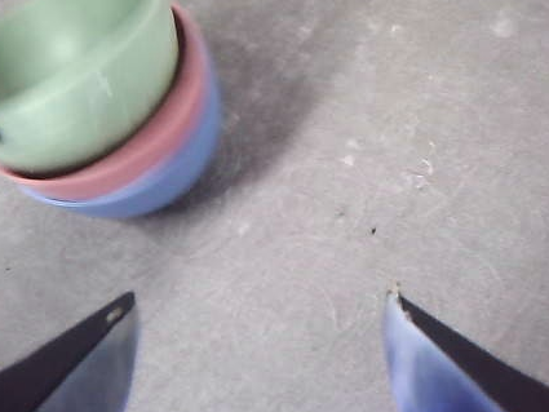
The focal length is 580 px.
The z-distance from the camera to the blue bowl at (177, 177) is 13 inches.
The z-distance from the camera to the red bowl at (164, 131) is 11 inches.
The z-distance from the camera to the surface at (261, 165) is 16 inches.
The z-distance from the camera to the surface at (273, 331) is 14 inches.
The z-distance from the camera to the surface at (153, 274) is 15 inches.
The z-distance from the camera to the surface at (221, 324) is 14 inches.
